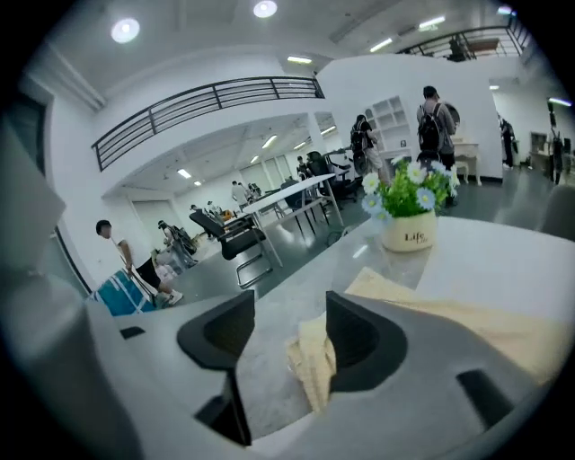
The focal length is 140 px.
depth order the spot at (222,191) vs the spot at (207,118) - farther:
the spot at (222,191)
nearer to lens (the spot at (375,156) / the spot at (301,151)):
the spot at (375,156)
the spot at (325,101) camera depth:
3.3 meters
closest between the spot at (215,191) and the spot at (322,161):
the spot at (322,161)
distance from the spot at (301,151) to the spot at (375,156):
3.9 meters
